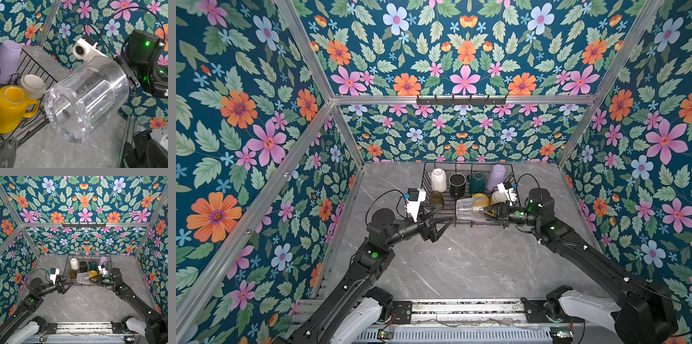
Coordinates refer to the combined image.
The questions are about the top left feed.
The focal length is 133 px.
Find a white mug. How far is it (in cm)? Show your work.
Location: (32, 85)
Edges: (24, 75), (42, 96)
Span in the image = sqrt((42 - 24)^2 + (96 - 75)^2) = 28 px
Real span ≈ 8.4 cm
Depth = focal length * real span / span in the image = 133 * 8.4 / 28 = 39.9 cm
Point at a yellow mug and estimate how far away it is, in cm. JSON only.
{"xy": [10, 109], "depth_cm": 31.3}
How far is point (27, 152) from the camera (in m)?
0.37
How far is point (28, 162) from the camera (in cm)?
35.5
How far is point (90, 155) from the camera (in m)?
0.47
